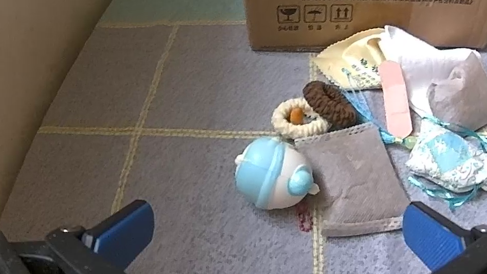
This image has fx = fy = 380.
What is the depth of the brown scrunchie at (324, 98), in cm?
29.0
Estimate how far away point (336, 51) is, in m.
0.35
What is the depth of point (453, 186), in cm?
25.0
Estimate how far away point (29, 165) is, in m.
0.28
